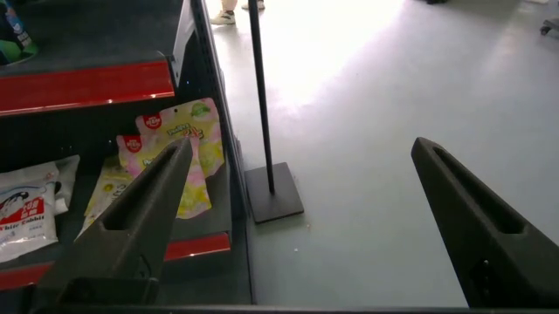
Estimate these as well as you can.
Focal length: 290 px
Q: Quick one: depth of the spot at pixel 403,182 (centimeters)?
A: Approximately 136.1 centimeters.
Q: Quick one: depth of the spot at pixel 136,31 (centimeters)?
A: Approximately 38.1 centimeters.
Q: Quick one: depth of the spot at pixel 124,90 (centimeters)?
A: Approximately 33.2 centimeters.
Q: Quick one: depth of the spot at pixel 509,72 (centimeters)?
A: Approximately 192.0 centimeters.
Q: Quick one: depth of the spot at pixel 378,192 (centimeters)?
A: Approximately 132.9 centimeters.
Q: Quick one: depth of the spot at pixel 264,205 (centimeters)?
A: Approximately 123.3 centimeters.
